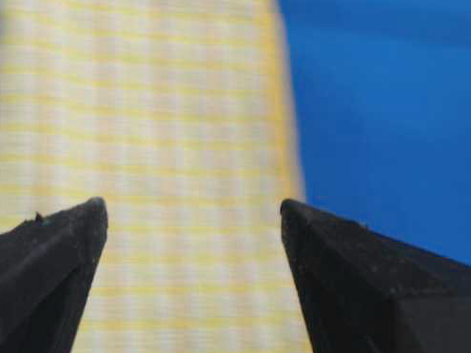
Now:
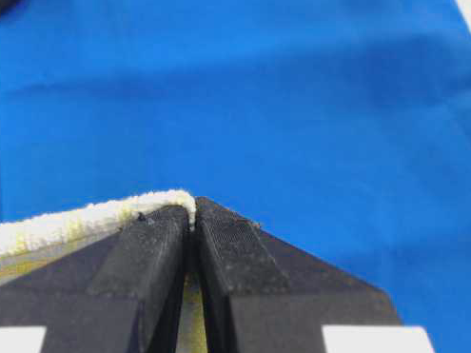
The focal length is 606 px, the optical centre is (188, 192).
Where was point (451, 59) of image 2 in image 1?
out of view
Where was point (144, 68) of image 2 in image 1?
out of view
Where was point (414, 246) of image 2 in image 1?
out of view
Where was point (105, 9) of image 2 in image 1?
out of view
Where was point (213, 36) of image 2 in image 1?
out of view
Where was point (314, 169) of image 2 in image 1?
out of view
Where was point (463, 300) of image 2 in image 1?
out of view
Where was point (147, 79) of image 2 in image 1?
out of view
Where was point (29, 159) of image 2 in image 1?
out of view
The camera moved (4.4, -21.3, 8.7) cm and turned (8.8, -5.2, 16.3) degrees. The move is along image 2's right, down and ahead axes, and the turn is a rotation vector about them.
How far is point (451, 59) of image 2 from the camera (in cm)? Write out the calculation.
In image 1: out of view, so can't triangulate
Depth by eye ≈ 34.9 cm
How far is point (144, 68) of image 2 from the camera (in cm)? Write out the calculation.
In image 1: out of view, so can't triangulate
Depth by eye ≈ 35.8 cm
